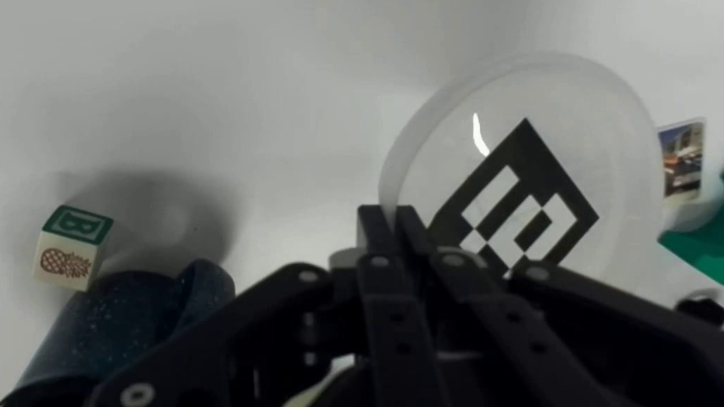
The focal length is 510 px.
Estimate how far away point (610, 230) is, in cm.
19.8
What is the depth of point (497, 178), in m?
0.183
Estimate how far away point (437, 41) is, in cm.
26.1
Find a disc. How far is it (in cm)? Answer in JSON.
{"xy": [587, 128], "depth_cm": 18.4}
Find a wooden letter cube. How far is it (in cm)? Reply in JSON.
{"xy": [69, 247], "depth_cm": 26.6}
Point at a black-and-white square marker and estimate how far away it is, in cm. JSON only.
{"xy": [513, 205], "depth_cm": 18.7}
